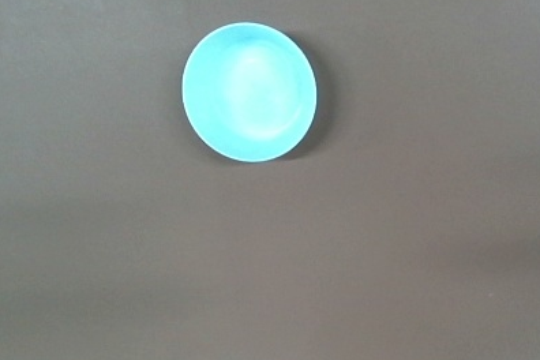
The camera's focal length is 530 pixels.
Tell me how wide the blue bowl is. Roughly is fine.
Approximately 5 in
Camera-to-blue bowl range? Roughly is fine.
Approximately 20 in
